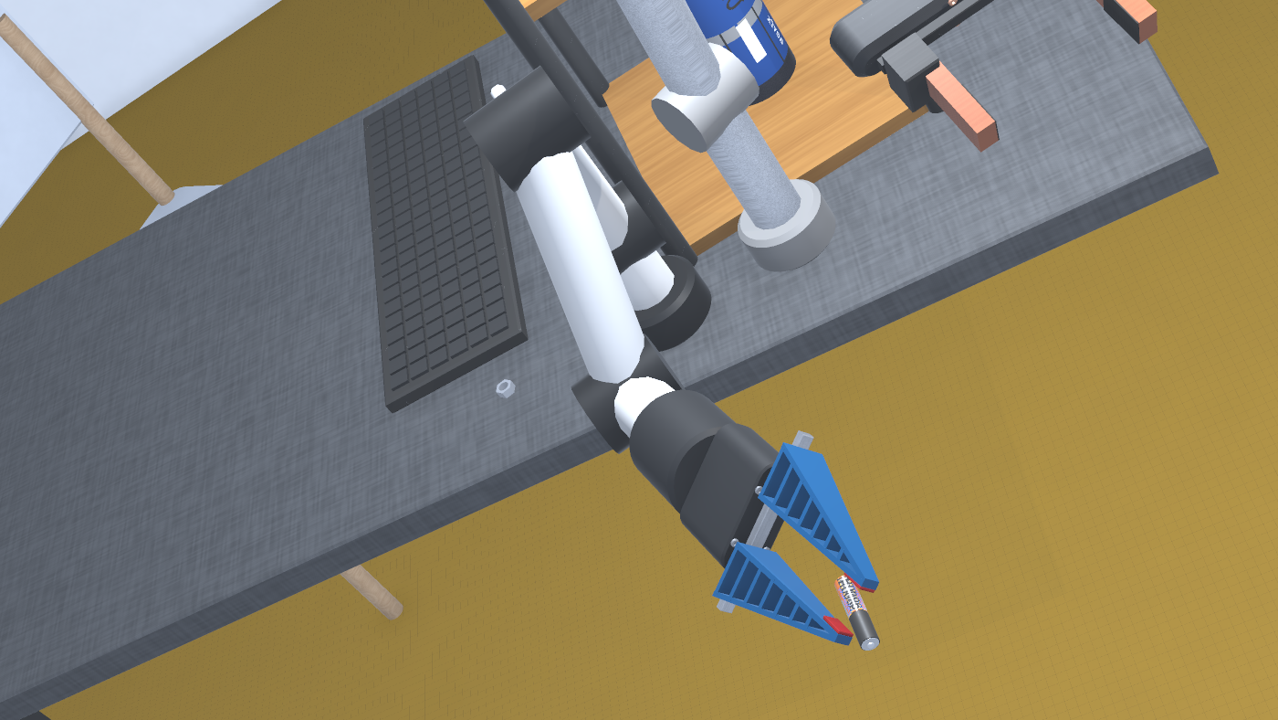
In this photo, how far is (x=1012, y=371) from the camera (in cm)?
221.9

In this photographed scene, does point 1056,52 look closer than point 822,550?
No

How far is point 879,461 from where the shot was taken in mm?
2233

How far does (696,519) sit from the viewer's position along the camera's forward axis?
104.2cm

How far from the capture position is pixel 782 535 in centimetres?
223.4

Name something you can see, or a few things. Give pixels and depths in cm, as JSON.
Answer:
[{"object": "keyboard", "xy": [438, 239], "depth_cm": 153.8}]

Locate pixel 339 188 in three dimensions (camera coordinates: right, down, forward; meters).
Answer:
(-0.292, -0.166, 1.717)

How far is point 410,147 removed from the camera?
5.470 ft

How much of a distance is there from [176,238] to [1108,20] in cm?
97.6

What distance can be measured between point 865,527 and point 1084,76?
982 mm

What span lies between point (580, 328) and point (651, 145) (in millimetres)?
369

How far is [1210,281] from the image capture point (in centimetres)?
215.3

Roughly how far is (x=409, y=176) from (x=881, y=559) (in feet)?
2.688

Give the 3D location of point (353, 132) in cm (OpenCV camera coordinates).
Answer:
(-28.7, -22.8, 177.5)

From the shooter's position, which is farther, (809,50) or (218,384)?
(218,384)

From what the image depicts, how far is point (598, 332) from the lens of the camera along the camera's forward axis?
1144 mm

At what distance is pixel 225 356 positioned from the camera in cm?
162.3

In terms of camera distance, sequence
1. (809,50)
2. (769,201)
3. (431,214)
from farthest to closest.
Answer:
(431,214)
(809,50)
(769,201)
